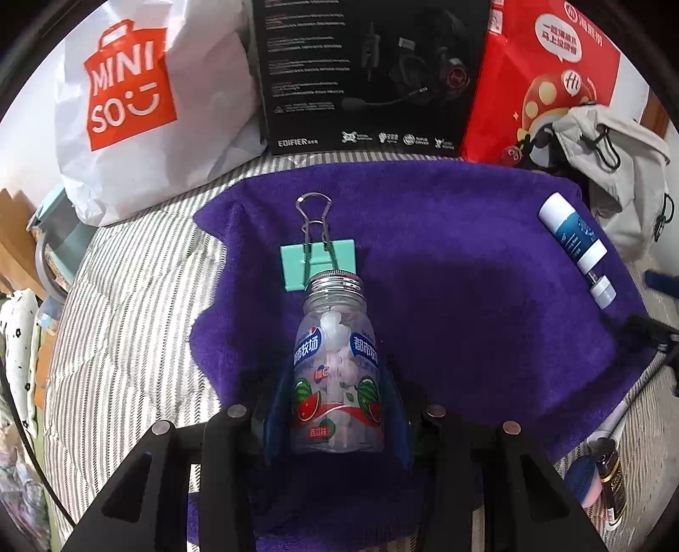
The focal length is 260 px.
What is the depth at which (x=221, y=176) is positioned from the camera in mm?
228

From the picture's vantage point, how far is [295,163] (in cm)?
23.7

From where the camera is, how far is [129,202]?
181 mm

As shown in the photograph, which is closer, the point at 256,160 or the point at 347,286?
the point at 347,286

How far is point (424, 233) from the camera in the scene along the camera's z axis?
0.18m

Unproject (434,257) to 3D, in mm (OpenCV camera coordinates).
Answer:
(66, -25, 166)

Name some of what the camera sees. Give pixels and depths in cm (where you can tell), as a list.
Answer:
- red bag (548, 64)
- clear candy bottle (338, 382)
- teal binder clip (317, 263): 14.6 cm
- white Miniso bag (123, 111)
- purple towel (467, 297): 15.0 cm
- black headset box (365, 72): 16.9 cm

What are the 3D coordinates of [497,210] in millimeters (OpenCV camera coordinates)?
(145, -76, 193)

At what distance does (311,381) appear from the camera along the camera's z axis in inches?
3.79

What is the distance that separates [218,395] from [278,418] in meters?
0.03

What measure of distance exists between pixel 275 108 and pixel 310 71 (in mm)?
51

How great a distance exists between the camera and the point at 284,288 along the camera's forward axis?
150 millimetres

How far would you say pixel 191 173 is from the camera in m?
0.19

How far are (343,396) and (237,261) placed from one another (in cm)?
8.6

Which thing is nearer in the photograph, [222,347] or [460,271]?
[222,347]

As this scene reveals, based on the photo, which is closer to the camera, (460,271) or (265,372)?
(265,372)

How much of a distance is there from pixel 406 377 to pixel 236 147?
0.24 metres

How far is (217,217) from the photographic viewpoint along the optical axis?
0.493ft
